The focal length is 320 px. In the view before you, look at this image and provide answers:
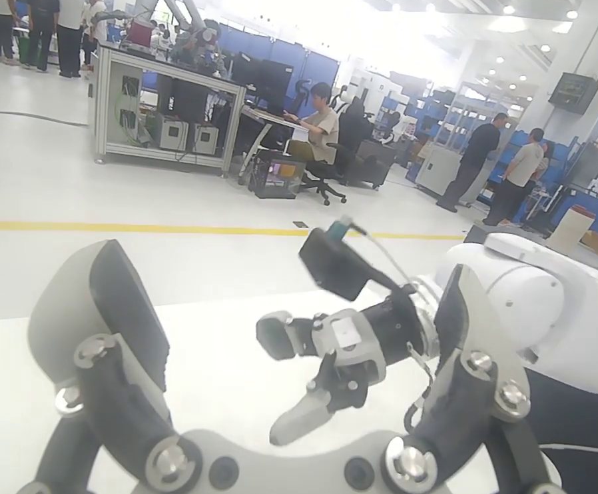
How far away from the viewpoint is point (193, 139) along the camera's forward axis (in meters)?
3.19

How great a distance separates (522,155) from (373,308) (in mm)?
5782

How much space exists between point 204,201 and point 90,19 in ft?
13.62

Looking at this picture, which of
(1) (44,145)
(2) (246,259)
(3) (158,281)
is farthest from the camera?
(1) (44,145)

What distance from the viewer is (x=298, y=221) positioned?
305.6cm

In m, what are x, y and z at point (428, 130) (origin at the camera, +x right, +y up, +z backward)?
(2.533, 2.278, -6.233)

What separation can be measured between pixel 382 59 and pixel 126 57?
5739 millimetres

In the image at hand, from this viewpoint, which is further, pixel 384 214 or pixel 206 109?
pixel 384 214

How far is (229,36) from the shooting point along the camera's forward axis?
469.2 centimetres

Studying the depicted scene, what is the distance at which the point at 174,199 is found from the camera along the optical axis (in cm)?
262.7

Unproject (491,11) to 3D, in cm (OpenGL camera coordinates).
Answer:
(379.2, 464.0, -606.0)

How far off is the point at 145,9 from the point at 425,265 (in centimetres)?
350.9

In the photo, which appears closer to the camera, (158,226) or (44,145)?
(158,226)

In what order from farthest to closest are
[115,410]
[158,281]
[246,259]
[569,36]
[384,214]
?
[569,36]
[384,214]
[246,259]
[158,281]
[115,410]

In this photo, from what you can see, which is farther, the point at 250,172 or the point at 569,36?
the point at 569,36

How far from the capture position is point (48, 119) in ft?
10.90

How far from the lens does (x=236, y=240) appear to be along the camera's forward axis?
92.56 inches

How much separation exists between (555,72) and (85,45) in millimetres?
7973

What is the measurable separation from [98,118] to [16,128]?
1.00 metres

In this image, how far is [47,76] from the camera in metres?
4.80

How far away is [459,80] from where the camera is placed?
20.806 ft

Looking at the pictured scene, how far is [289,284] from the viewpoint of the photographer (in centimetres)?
207.4

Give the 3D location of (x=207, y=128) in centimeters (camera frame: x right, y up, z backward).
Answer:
(-92.2, 119.3, -320.1)
